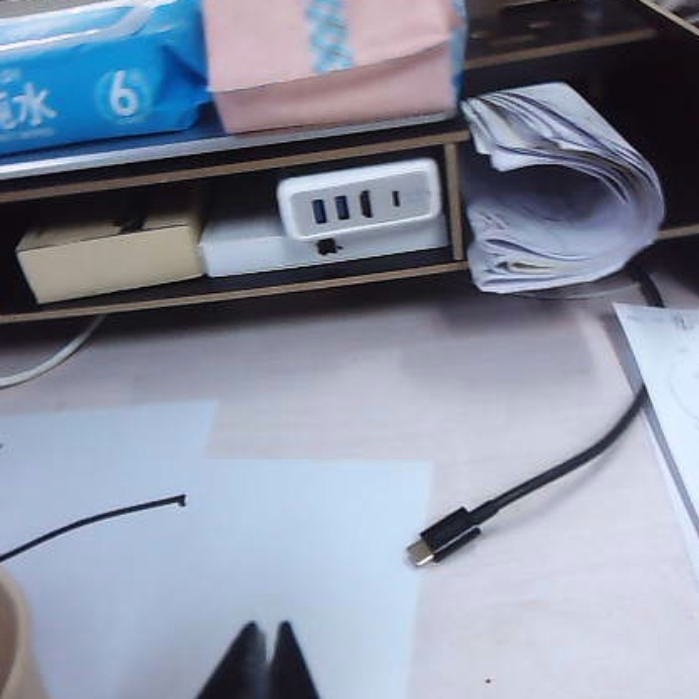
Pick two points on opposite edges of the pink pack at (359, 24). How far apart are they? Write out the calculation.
Real size: about 11.0 cm
Edges: (207, 37), (463, 16)
Size in the image = sqrt((463 - 207)^2 + (37 - 16)^2) = 257 px
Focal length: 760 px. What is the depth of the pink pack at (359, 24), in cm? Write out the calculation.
Depth = focal length * real size / size in the image = 760 * 11.0 / 257 = 32.5 cm
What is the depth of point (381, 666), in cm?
24.5
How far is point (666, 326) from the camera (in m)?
0.38
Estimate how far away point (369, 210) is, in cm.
36.7
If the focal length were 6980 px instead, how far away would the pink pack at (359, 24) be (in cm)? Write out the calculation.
Depth = focal length * real size / size in the image = 6980 * 11.0 / 257 = 298.8 cm
